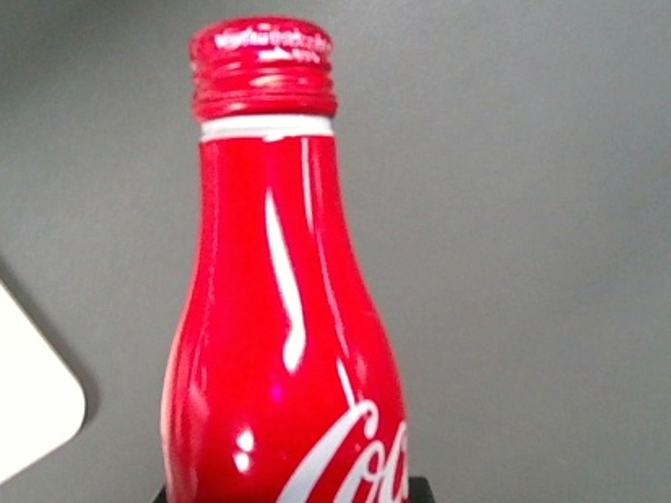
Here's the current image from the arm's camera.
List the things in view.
Red capped bottle, white rounded-corner object, gray surface, dark parts at the bottom edge
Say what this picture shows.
It shows a red bottle with a red cap and white script lettering against a plain gray background, with part of a white object at the left edge.
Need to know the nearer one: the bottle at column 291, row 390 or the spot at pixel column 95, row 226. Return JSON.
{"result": "bottle at column 291, row 390"}
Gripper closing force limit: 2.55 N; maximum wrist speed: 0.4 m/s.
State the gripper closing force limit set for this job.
2.55 N
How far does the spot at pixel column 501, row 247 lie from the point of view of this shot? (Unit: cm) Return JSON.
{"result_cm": 50.8}
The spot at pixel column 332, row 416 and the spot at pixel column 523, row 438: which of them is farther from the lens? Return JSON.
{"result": "spot at pixel column 523, row 438"}
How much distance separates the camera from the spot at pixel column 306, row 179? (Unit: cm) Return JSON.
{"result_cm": 11.4}
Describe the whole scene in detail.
A shiny red bottle with a red screw cap and white cursive lettering fills the middle of the view, with its lower part cut off by the bottom edge. A plain white object with a rounded corner sits at the left edge. The background is a plain gray surface, and small dark parts show on both sides of the bottle at the bottom.
